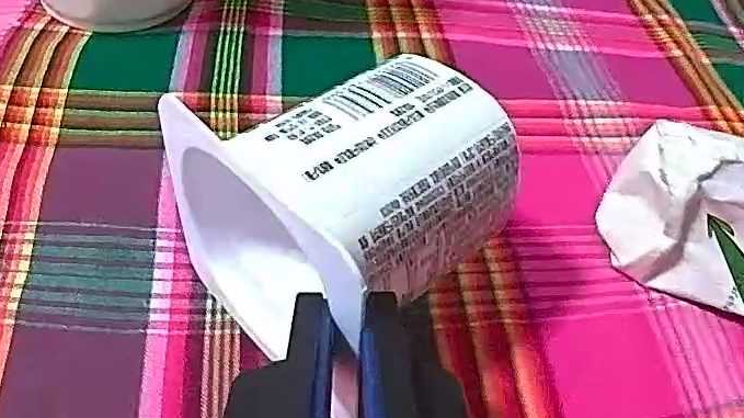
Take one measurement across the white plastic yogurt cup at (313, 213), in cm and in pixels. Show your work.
Actual size ≈ 8.2 cm
Opposite edges: (184, 236), (518, 179)
Size in the image = √((518 - 184)² + (236 - 179)²) = 339 px
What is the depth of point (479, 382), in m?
0.166
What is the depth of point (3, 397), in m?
0.141
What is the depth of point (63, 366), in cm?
15.1
